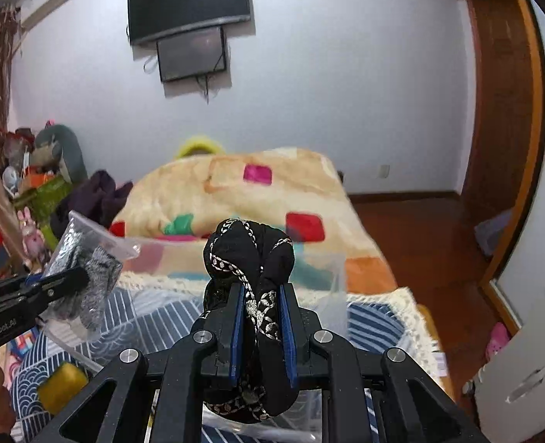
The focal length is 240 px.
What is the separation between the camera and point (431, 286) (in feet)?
3.337

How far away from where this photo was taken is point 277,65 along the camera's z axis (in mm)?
1201

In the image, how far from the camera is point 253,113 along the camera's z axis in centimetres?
134.9

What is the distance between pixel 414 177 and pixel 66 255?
2051 mm

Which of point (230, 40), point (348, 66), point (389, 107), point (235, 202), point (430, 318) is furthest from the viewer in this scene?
point (389, 107)

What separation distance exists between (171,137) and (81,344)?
1.424 m

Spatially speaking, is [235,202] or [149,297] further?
[235,202]

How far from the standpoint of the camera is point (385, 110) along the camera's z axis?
1379 millimetres

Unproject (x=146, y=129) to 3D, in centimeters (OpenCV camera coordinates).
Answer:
(-79.7, -60.7, 130.5)

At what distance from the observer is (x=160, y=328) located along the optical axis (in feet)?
0.732

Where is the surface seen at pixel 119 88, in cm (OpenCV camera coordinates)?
(-95.9, -87.6, 112.2)

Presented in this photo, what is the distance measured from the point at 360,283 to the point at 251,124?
1.255 metres

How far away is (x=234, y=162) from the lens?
739 millimetres

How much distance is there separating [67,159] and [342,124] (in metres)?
1.869

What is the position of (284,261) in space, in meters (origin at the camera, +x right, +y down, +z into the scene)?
(0.007, 0.022, 0.127)

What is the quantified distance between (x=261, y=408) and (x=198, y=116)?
1.504 meters

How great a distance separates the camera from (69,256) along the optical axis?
0.136 meters

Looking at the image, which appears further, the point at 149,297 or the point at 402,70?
the point at 402,70

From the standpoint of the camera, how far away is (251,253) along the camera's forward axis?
0.403ft

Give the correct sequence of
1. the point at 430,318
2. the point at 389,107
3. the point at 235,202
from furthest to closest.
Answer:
the point at 389,107, the point at 235,202, the point at 430,318

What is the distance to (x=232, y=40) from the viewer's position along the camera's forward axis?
109.1cm

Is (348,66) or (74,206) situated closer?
(74,206)

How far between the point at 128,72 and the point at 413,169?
2.140m
